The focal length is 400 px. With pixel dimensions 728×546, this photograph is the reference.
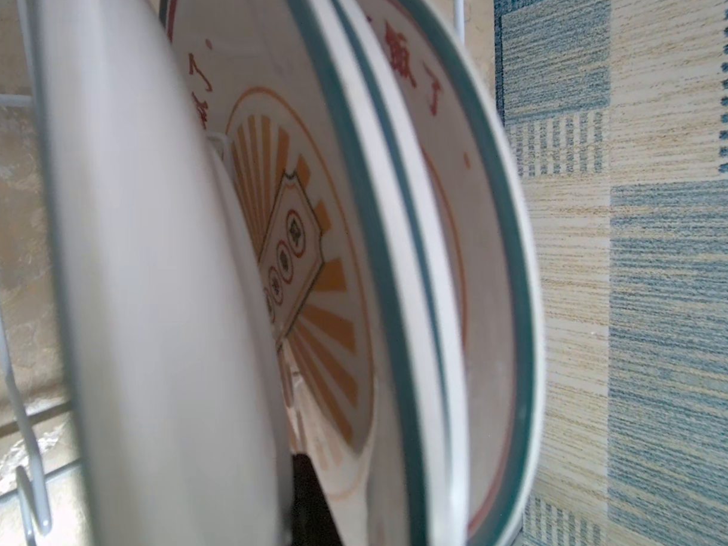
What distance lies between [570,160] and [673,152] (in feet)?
0.294

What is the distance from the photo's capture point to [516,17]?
1.816ft

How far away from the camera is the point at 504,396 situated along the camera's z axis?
8.8 cm

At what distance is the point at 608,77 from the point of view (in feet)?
1.700

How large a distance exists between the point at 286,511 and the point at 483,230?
62 millimetres

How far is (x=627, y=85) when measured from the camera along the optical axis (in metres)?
0.510

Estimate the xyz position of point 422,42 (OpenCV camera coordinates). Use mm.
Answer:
(12, -47, 89)

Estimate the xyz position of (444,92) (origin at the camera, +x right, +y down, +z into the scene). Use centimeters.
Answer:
(1.6, -3.5, 8.8)

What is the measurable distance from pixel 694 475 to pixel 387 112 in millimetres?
648

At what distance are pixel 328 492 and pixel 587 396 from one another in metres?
0.581

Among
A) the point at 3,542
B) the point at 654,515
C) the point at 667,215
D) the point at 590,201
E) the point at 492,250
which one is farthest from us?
the point at 654,515

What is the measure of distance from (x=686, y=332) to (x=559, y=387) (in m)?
0.151

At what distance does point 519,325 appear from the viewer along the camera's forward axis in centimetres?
8.2

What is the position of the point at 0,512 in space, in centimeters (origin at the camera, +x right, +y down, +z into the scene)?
(-16.0, 10.1, 15.1)

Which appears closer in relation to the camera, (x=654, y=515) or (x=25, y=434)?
(x=25, y=434)

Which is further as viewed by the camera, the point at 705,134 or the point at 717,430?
the point at 717,430

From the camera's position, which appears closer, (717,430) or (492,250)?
(492,250)

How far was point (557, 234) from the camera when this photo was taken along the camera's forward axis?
0.583m

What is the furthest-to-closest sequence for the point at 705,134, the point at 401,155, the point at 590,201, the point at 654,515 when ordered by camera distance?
the point at 654,515, the point at 590,201, the point at 705,134, the point at 401,155

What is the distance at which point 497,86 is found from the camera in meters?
0.581

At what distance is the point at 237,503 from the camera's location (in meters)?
0.064

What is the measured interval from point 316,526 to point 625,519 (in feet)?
2.206

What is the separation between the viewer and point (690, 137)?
49.2 centimetres
